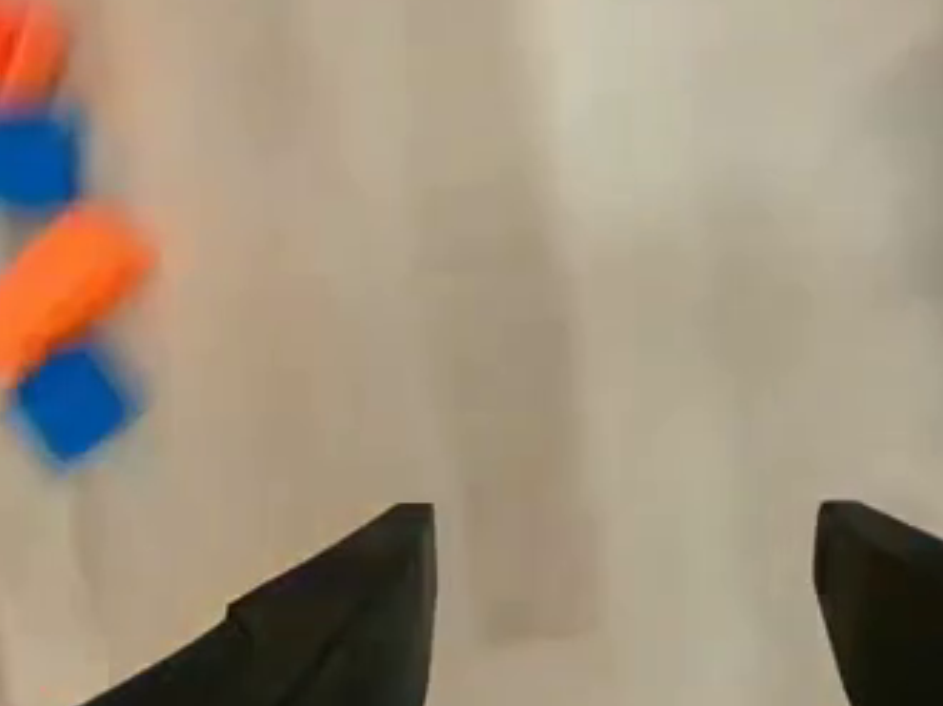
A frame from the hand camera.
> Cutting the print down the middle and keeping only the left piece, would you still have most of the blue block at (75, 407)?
yes
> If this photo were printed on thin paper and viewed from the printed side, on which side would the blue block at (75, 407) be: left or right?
left
